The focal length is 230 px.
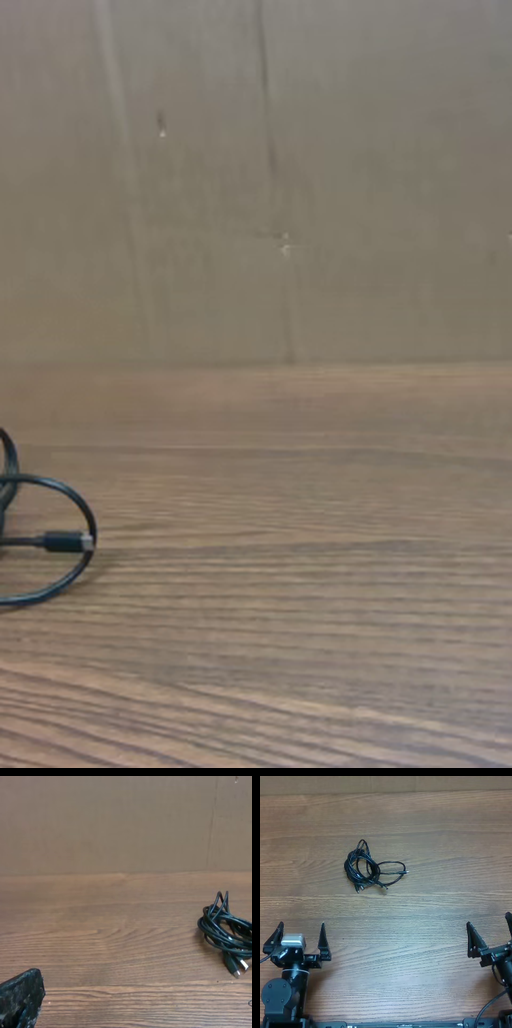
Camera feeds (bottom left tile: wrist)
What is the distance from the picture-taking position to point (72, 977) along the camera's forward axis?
0.324 metres

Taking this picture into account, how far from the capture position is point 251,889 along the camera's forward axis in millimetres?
489

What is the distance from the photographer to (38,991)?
0.321 ft

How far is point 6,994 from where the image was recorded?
0.258ft

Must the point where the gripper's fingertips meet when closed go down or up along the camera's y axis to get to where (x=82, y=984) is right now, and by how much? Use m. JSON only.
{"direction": "down", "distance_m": 0.076}

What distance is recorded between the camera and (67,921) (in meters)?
0.443

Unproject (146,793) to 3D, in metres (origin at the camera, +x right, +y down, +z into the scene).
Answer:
(0.049, -0.253, 0.526)

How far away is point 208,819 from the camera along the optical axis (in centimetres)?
53.8

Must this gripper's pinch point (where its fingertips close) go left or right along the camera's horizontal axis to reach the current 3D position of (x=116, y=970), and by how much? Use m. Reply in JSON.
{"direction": "left", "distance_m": 0.025}

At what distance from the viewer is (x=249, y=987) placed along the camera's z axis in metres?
0.274

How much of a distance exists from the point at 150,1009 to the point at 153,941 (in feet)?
0.404

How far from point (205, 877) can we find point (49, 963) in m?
0.412

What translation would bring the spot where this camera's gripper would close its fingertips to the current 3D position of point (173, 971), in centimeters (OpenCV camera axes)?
(5.4, 6.3, 21.7)

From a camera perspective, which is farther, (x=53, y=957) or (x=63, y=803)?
(x=63, y=803)

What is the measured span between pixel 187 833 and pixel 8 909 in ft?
1.444

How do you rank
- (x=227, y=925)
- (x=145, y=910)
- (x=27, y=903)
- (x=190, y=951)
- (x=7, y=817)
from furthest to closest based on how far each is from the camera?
(x=7, y=817) > (x=27, y=903) > (x=145, y=910) > (x=227, y=925) > (x=190, y=951)

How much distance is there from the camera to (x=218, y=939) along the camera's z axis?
0.313m

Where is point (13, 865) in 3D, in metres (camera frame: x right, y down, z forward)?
(-0.294, -0.097, 0.645)

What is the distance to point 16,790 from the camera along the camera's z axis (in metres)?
0.556

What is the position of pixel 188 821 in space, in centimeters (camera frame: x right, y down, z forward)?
(15.5, -20.0, 54.6)

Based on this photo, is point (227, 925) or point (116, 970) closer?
point (116, 970)

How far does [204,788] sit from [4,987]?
1.850ft

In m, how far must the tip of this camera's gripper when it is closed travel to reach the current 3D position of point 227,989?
0.230

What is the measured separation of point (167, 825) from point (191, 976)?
38.7 cm

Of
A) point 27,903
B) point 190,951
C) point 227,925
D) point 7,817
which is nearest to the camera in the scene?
point 190,951

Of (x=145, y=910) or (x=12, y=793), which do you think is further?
(x=12, y=793)

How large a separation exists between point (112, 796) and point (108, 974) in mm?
409
